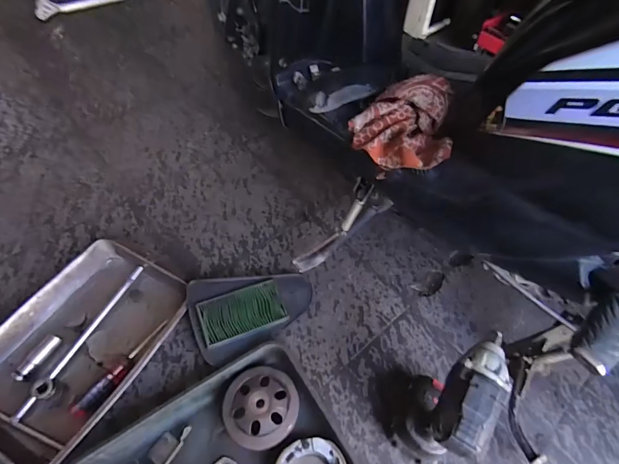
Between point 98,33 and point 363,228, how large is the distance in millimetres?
1108

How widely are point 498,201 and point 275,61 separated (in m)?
0.431

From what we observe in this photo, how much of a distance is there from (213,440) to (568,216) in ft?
1.865

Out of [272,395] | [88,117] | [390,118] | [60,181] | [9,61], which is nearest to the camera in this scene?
[390,118]

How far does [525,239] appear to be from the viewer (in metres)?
0.356

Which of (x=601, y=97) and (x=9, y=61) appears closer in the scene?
(x=601, y=97)

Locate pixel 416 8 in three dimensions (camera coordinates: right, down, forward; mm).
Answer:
(367, -760, 1199)

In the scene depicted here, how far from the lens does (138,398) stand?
596 millimetres

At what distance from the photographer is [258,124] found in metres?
0.983

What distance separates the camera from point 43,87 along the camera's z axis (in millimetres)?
1049

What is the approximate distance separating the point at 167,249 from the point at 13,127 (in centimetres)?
59.2

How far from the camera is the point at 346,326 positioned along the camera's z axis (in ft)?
2.212

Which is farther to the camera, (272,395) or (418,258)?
(418,258)

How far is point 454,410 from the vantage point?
37.4 cm

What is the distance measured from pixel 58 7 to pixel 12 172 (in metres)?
0.726

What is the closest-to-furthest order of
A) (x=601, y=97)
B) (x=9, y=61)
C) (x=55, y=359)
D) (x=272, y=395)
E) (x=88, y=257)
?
1. (x=601, y=97)
2. (x=272, y=395)
3. (x=55, y=359)
4. (x=88, y=257)
5. (x=9, y=61)

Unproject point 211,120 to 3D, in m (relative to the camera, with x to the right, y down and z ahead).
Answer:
(-0.268, -0.309, 1.001)

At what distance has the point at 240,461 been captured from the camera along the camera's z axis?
0.542 meters

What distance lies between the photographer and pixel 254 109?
1016 millimetres

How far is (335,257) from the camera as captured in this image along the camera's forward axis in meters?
0.756

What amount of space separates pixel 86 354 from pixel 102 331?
4.3 cm

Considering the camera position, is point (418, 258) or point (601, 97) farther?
point (418, 258)

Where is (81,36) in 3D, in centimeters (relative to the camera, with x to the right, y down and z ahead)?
(-73.4, -63.3, 119.0)
